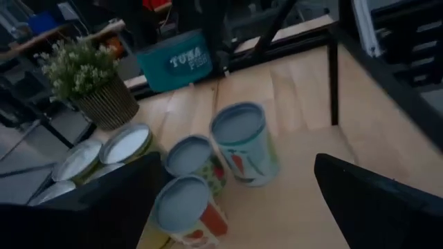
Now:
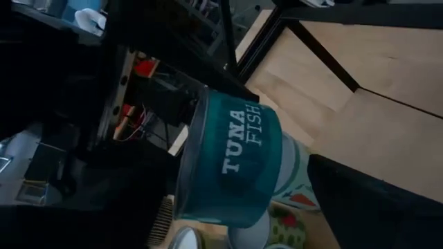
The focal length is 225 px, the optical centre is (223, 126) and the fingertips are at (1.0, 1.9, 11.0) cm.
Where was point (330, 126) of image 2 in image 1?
[295, 135]
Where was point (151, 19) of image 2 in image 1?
out of view
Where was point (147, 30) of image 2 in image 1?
out of view
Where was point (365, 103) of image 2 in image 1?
[331, 137]
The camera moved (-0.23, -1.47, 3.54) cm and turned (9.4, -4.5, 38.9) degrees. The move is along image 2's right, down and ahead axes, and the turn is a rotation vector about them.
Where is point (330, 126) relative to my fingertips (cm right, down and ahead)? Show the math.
Match in image 1: (295, 135)
Lens distortion: small, but the point shifts too little to triangulate reliably
Depth by eye: about 27.0 cm
Right of the camera: about 13.0 cm
Down from the camera: about 0.0 cm
From the fingertips = (right, down, depth) - fingertips = (13.0, 0.0, 27.0) - (1.0, 1.9, 11.0) = (12.0, -1.9, 16.0) cm
Would closing now pinch that exact spot? no
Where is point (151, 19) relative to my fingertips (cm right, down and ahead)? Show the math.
Match in image 1: out of view, so can't triangulate
Depth by eye: about 11.3 cm
Right of the camera = (x - centre x) * depth / focal length = (151 - 223) * 11.3 / 225 = -3.6 cm
Down from the camera = (y - centre y) * depth / focal length = (19 - 126) * 11.3 / 225 = -5.4 cm
From the fingertips = (right, down, depth) - fingertips = (-3.6, -5.4, 11.3) - (1.0, 1.9, 11.0) = (-4.6, -7.3, 0.3) cm
Would closing now pinch that exact spot? no
